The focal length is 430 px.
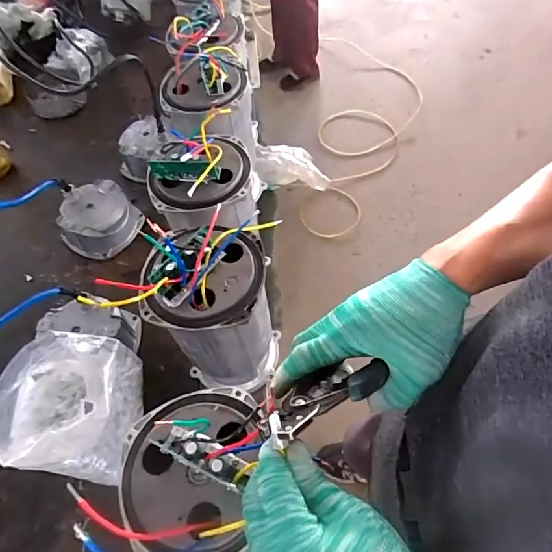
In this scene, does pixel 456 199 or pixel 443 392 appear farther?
pixel 456 199

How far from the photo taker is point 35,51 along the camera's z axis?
1.173 metres

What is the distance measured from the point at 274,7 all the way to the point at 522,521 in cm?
267.1

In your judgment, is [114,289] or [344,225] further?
[344,225]

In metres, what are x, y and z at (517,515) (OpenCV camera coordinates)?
(0.133, 0.132, 0.237)

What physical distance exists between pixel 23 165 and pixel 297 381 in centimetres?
92.5

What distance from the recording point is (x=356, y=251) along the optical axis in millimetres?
1798

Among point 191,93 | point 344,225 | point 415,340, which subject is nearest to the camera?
point 415,340

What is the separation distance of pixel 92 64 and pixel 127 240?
52.2 centimetres

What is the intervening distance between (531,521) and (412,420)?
12.1 cm

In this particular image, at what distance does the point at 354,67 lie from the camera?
2508 millimetres

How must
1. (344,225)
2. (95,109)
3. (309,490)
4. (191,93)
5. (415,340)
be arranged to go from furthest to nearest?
(344,225) → (95,109) → (191,93) → (415,340) → (309,490)

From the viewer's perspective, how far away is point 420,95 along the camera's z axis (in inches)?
93.80

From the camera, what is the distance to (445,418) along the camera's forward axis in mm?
319

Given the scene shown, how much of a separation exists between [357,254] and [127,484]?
5.039 ft

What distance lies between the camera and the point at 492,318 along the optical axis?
0.313 metres

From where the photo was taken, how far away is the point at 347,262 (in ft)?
5.829

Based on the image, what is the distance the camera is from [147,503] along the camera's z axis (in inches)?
13.56

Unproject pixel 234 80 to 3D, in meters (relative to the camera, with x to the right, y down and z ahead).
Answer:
(-0.063, -0.292, 0.644)

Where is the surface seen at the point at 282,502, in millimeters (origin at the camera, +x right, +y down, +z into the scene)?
(4, 142, 268)

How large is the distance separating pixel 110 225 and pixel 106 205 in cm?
3.7

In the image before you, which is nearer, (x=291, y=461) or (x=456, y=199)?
(x=291, y=461)

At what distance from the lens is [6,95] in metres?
1.104
